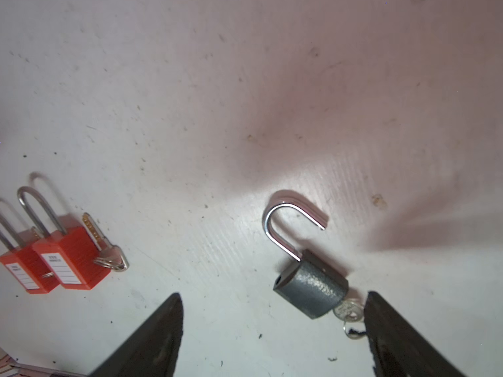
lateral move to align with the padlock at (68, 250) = left 6 inches
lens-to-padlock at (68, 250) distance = 7 inches
